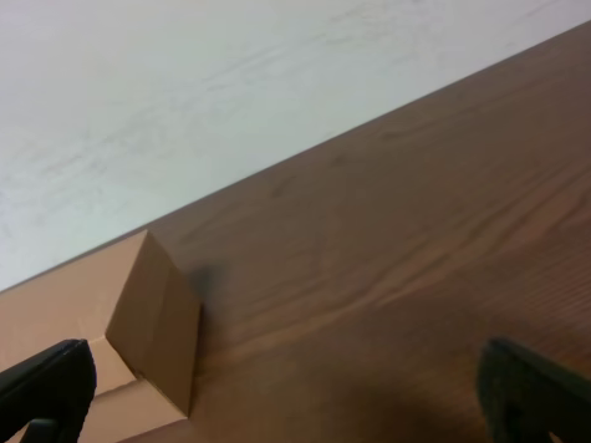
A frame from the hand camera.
Query: What distance is there between the point at column 229, row 85 and the point at column 585, row 209 in cm?
Result: 43.2 cm.
Query: In this photo, does the point at column 332, row 391 lie less than 39 cm from the point the shot was taken from?
Result: Yes.
Query: Are the camera and the point at column 258, row 330 separated by more than 70 cm?
Result: No.
Query: Give me the difference in range between the point at column 229, row 85 and the point at column 585, row 209, the first being farther. (Unit: cm)
Result: 23.5 cm.
Query: Quick one: depth of the point at column 260, row 332 in cm?
Result: 34.9 cm.
